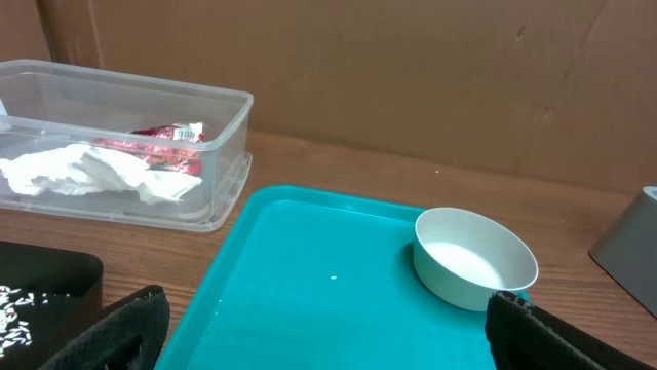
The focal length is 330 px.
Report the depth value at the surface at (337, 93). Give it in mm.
566
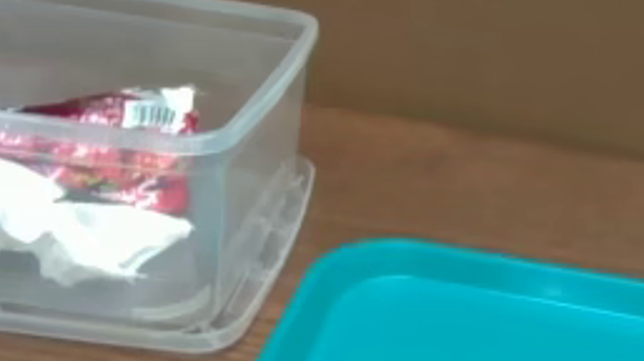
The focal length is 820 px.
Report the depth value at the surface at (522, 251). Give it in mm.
459
